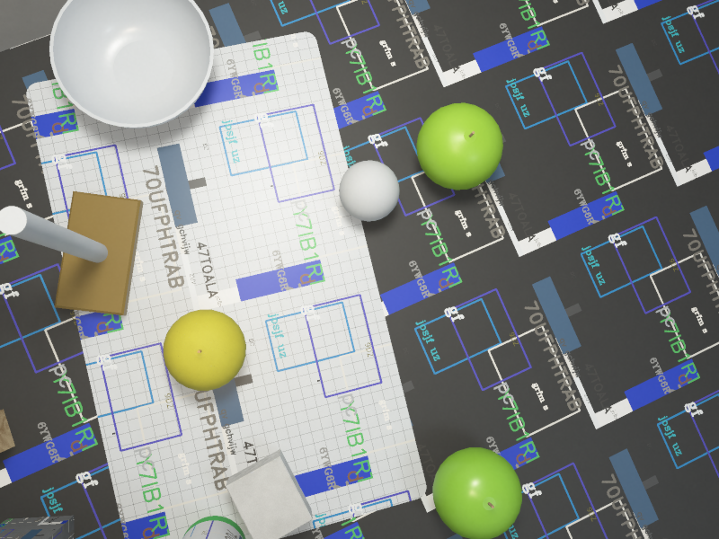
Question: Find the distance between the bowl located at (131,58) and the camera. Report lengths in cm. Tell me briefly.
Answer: It's about 63.2 cm away.

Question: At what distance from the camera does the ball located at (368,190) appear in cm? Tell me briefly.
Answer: The camera is 59.4 cm from the ball located at (368,190).

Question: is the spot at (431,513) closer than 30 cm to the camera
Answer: no

